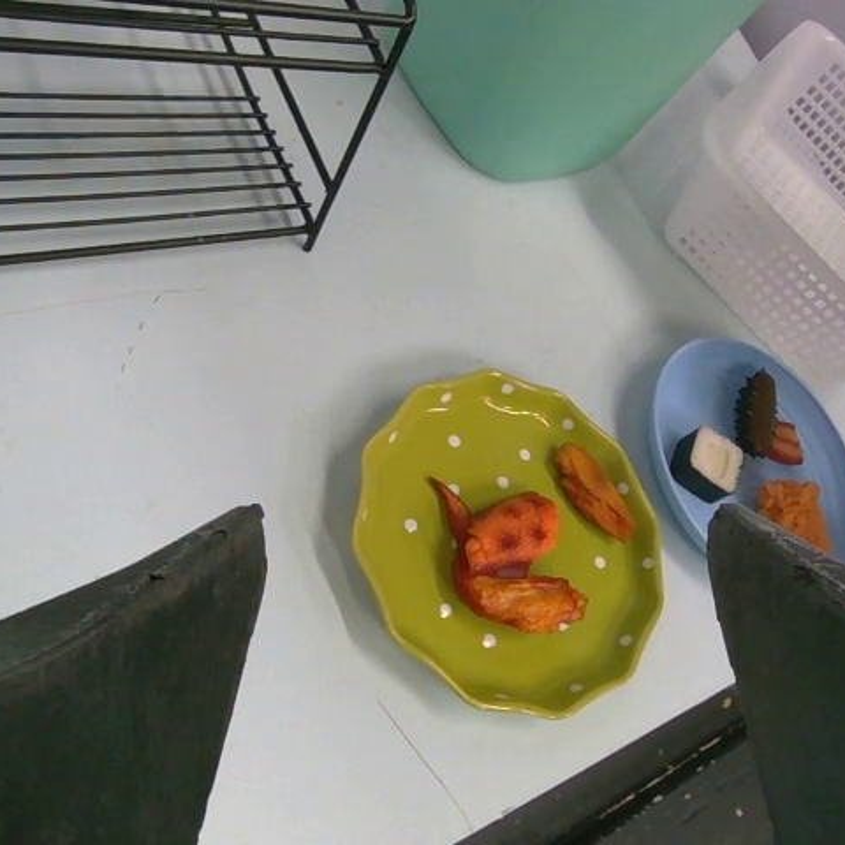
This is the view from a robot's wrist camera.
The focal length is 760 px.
Q1. Would the left arm have the shorter reach to the blue plate at pixel (708, 370), if arms stood at the photo's left and right edges?
A1. No.

Q2. Would turning the camera right swing it toward or away from the blue plate at pixel (708, 370)?
A2. Toward.

